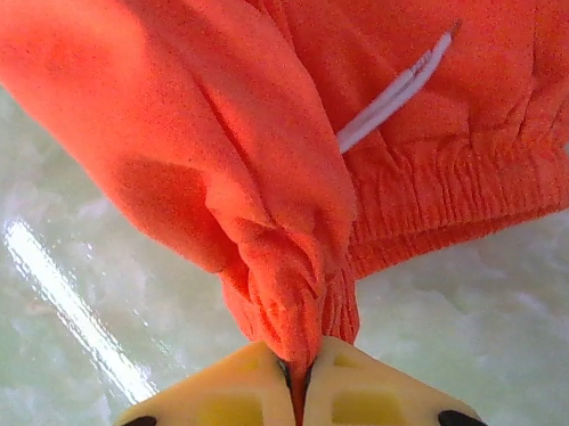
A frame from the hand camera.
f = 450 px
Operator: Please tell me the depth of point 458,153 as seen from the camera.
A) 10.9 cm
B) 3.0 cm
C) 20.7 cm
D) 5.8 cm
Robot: C) 20.7 cm
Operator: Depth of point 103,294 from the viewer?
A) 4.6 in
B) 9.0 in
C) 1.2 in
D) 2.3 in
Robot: B) 9.0 in
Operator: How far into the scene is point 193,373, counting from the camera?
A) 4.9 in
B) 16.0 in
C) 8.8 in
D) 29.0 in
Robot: C) 8.8 in
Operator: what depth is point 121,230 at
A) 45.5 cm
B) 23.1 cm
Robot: B) 23.1 cm
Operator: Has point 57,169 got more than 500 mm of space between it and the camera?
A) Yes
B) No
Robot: B) No
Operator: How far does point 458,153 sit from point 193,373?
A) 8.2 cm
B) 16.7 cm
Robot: B) 16.7 cm
